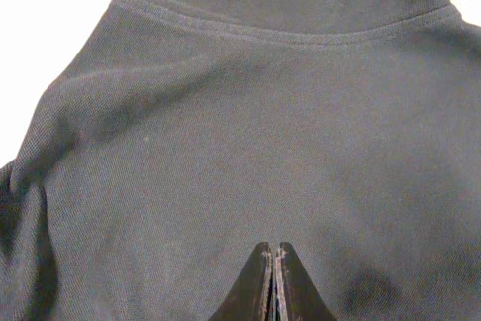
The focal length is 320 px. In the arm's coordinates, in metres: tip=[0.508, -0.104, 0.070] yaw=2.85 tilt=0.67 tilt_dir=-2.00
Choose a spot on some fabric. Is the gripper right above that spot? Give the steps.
Fabric: pixel (284, 104)
Spot straight below the gripper: (260, 238)
Error right in the image ≈ 0.012 m
Error up in the image ≈ 0.074 m
Image right, in the arm's axes = (cos(yaw), sin(yaw)) = (cos(2.85), sin(2.85)) = (-0.958, 0.287)
Image up, in the arm's axes = (-sin(yaw), cos(yaw)) = (-0.287, -0.958)
Move = error right · image right + error up · image up = 0.012 · (-0.958, 0.287) + 0.074 · (-0.287, -0.958) = (-0.033, -0.067) m
Goal = tip + move = (0.508, -0.104) + (-0.033, -0.067) = (0.475, -0.171) m
Distance to move = √((-0.033)² + (-0.067)²) = 0.075 m
Lined up (within 0.02 m)? 0.075 ≥ 0.02, so no
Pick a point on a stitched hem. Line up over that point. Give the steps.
Stitched hem: pixel (126, 0)
Spot straight below the gripper: (260, 238)
Error right in the image ≈ -0.081 m
Error up in the image ≈ 0.133 m
Image right, in the arm's axes = (cos(yaw), sin(yaw)) = (cos(2.85), sin(2.85)) = (-0.958, 0.287)
Image up, in the arm's axes = (-sin(yaw), cos(yaw)) = (-0.287, -0.958)
Move = error right · image right + error up · image up = -0.081 · (-0.958, 0.287) + 0.133 · (-0.287, -0.958) = (0.039, -0.151) m
Goal = tip + move = (0.508, -0.104) + (0.039, -0.151) = (0.547, -0.255) m
Distance to move = √(0.039² + (-0.151)²) = 0.156 m
Already lined up (within 0.02 m)? 0.156 ≥ 0.02, so no
